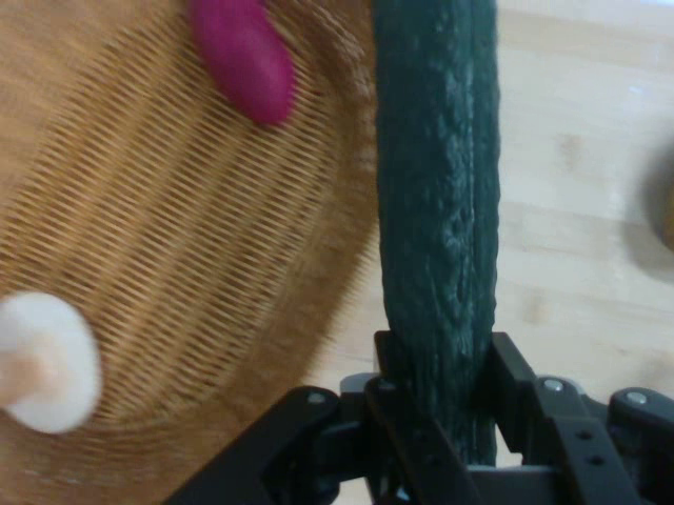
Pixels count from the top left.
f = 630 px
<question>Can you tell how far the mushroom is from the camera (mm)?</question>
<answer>363 mm.</answer>
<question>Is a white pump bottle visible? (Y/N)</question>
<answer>N.</answer>
